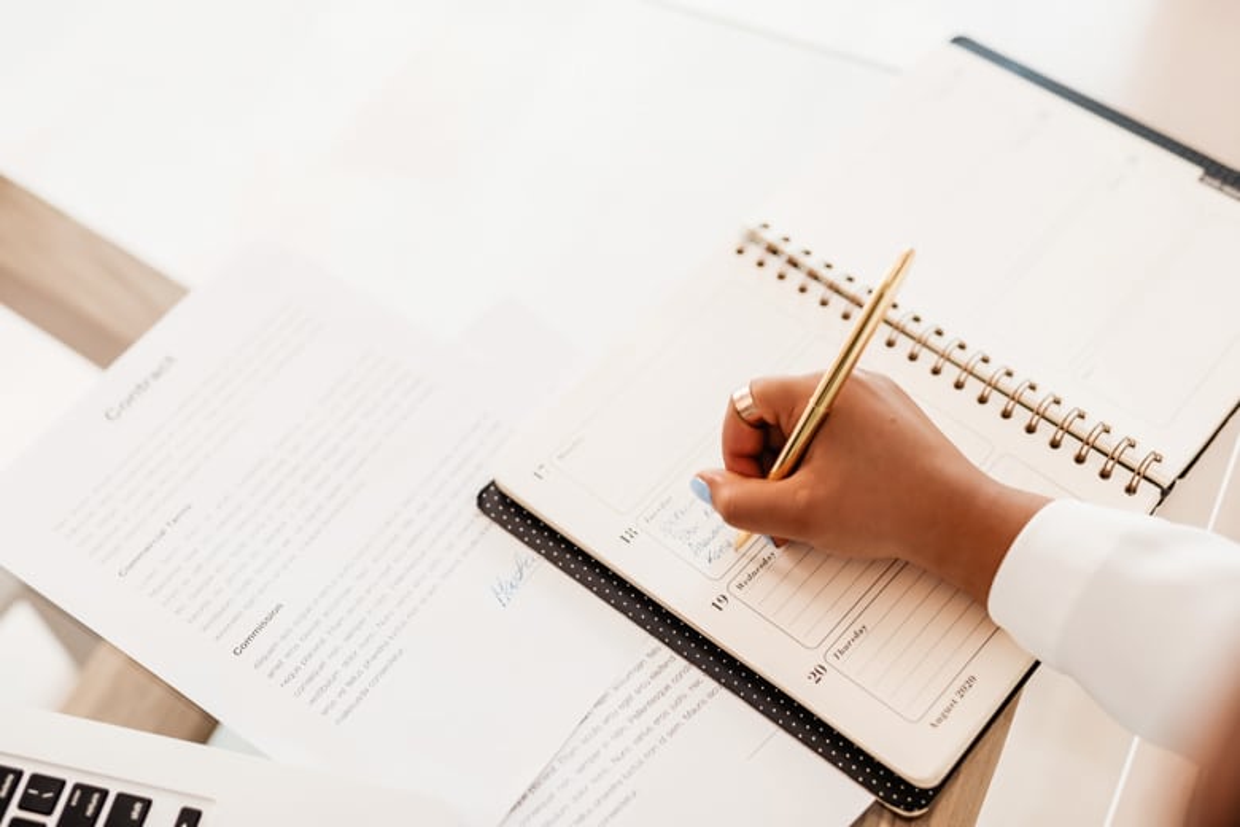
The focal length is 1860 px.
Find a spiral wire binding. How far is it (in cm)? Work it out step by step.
Position in the image: (962, 361)
Endpoints: (746, 234), (1159, 485)
Apparent size = sqrt((1159 - 746)^2 + (485 - 234)^2) = 483 px
Actual size ≈ 19.5 cm
Distance from the camera = focal length * actual size / apparent size = 1860 * 19.5 / 483 = 75.1 cm
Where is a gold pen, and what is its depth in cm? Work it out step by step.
Position in the image: (835, 377)
Endpoints: (736, 546), (911, 250)
Apparent size = sqrt((911 - 736)^2 + (546 - 250)^2) = 344 px
Actual size ≈ 12.5 cm
Distance from the camera = focal length * actual size / apparent size = 1860 * 12.5 / 344 = 67.6 cm
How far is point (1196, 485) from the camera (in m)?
0.742
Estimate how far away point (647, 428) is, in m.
0.751
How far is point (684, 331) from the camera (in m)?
0.772
